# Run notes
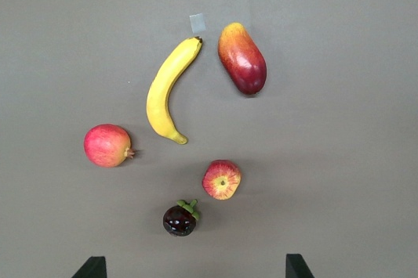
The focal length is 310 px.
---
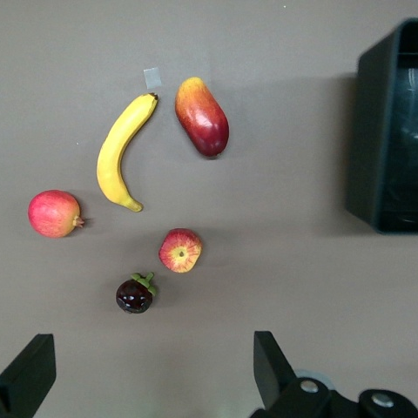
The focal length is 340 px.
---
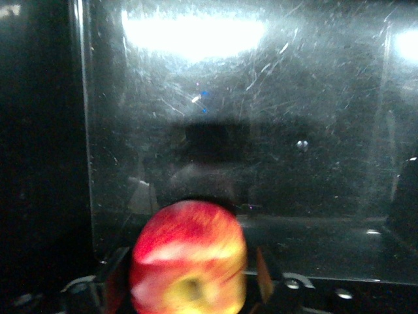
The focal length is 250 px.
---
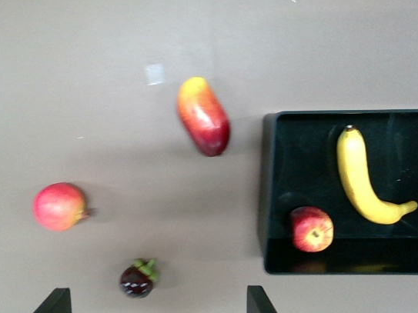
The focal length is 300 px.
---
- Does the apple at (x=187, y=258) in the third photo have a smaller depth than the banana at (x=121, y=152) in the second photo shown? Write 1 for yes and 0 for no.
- 1
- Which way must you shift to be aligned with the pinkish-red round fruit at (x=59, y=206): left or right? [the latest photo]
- left
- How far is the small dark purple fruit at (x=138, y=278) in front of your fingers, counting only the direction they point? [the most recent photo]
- 346mm
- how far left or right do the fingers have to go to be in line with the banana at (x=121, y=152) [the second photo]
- left 80mm
